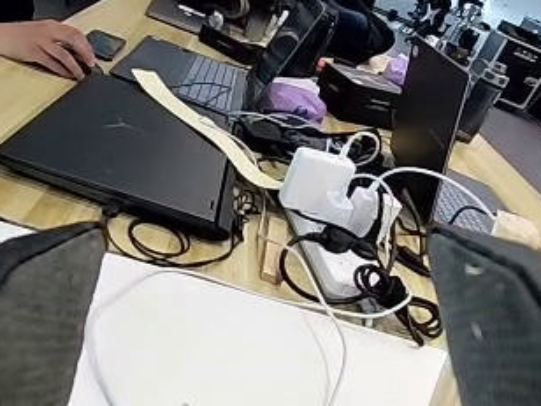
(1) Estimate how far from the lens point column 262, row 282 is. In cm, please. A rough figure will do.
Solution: 57 cm
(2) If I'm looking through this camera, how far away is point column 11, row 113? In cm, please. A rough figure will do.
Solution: 69 cm
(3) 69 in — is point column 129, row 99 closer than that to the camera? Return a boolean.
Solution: True
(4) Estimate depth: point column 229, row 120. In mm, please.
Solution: 919 mm
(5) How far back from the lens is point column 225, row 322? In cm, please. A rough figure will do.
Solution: 49 cm
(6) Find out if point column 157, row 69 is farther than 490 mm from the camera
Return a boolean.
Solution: True
